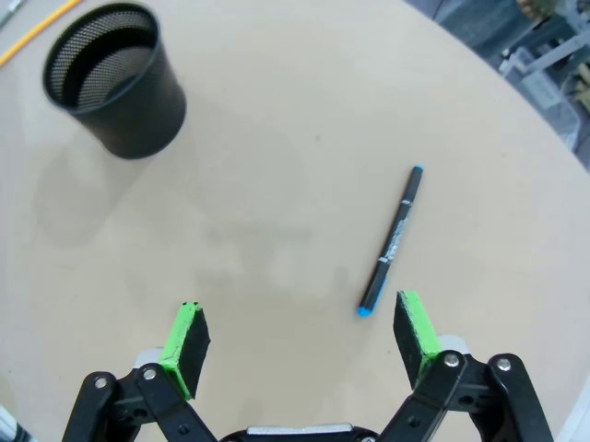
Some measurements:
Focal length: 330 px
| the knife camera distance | No knife in view. |
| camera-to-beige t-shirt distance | Not in the image. |
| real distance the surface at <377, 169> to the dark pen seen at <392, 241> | 6.1 cm. |
